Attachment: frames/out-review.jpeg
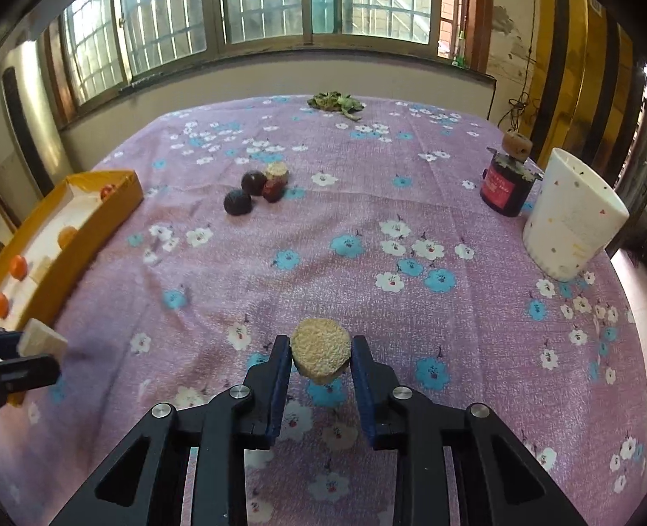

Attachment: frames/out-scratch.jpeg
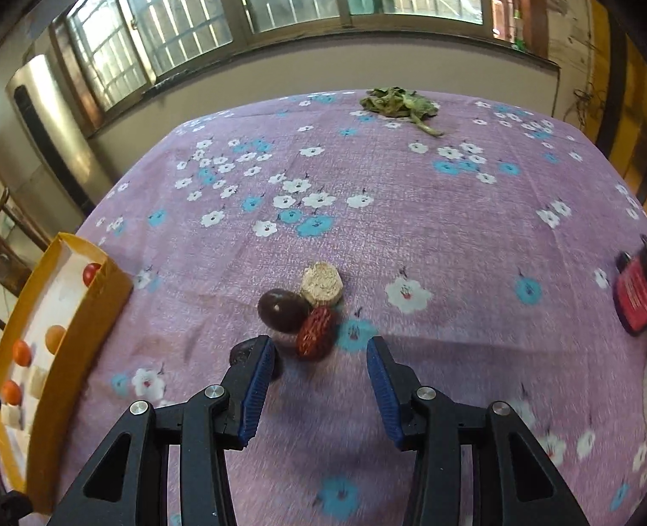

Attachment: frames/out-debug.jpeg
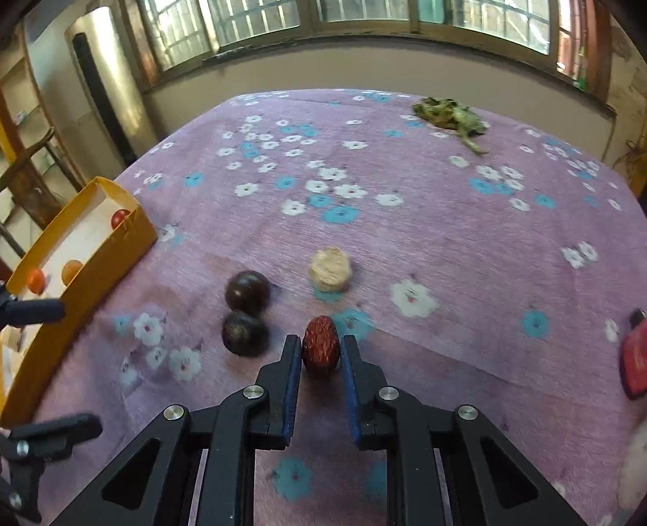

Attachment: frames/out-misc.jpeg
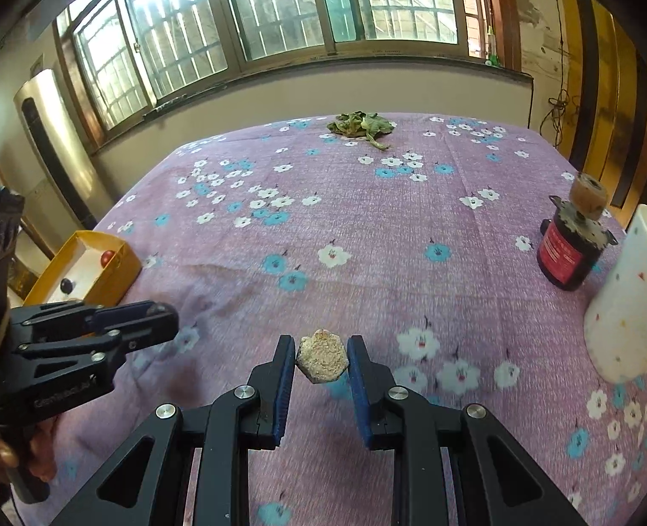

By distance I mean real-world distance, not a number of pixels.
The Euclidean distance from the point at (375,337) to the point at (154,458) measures 5.6 inches.
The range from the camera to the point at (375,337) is 6.3 inches.
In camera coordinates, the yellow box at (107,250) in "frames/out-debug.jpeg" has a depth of 6.7 inches.
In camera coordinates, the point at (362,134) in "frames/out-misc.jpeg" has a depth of 15.4 inches.
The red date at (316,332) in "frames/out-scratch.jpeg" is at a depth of 4.9 inches.
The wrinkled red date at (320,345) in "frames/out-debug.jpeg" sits 4.5 inches from the camera.
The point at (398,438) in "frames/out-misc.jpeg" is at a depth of 2.4 inches.
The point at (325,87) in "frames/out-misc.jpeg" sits 37.7 inches from the camera.
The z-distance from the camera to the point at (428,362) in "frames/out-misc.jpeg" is 5.6 inches.
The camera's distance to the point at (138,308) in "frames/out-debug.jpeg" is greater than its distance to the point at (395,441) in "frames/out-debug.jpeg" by 4.1 inches.
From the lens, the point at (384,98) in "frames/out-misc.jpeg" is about 37.1 inches away.
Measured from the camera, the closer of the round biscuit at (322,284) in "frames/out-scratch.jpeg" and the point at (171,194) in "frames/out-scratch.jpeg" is the round biscuit at (322,284) in "frames/out-scratch.jpeg".
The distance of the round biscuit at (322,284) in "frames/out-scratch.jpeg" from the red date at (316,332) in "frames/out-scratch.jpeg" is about 1.1 inches.
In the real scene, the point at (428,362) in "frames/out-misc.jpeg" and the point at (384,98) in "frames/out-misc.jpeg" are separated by 44.5 inches, point to point.
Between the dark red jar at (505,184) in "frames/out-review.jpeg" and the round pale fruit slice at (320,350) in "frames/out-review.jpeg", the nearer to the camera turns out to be the round pale fruit slice.
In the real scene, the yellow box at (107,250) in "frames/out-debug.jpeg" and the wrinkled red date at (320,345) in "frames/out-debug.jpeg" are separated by 7.9 inches, point to point.
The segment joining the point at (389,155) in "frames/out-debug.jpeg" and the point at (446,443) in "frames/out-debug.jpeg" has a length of 10.0 inches.
